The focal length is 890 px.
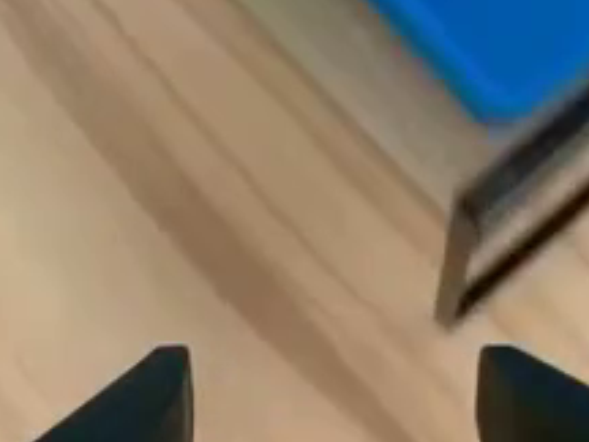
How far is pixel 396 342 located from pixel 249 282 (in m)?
0.078

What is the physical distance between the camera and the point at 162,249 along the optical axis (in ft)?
1.479

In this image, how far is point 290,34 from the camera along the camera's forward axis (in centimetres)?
31.3

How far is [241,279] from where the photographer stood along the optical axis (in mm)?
442

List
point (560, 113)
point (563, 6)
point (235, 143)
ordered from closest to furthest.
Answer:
point (560, 113) → point (563, 6) → point (235, 143)

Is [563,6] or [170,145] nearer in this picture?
[563,6]

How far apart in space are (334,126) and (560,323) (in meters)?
0.148

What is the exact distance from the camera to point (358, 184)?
451 mm

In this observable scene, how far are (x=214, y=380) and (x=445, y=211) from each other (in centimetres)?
18.5

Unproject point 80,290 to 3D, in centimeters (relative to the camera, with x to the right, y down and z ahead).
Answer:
(-11.0, 3.5, 44.9)

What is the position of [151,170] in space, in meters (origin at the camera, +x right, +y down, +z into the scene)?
(-0.076, -0.026, 0.464)

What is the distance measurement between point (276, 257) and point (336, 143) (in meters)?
0.067

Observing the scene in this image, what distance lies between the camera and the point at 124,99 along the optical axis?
478 mm

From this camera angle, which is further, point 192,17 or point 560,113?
point 192,17

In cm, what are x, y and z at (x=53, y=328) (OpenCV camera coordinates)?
(-12.2, 5.5, 44.4)

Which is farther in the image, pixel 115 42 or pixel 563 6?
pixel 115 42

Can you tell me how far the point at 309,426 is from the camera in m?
0.418

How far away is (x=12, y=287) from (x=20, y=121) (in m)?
0.093

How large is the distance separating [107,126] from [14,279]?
94 millimetres

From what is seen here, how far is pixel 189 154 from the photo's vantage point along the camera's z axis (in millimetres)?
465

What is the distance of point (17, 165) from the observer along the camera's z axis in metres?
0.473

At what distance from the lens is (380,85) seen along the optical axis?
0.303 meters

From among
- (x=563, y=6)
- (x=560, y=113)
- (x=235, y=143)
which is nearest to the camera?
(x=560, y=113)
